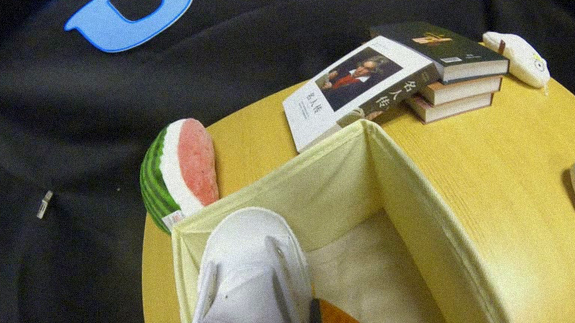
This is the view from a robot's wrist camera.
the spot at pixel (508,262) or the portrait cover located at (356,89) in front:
The spot at pixel (508,262)
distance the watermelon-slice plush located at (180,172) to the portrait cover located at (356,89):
0.316 m
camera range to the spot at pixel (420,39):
0.364 m
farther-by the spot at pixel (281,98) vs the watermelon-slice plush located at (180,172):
0.215 m
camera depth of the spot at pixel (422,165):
0.322 m
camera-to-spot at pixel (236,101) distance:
0.648 m
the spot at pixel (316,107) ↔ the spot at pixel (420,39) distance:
0.267 m
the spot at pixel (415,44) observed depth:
0.350 m
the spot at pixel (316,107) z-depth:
0.414 m
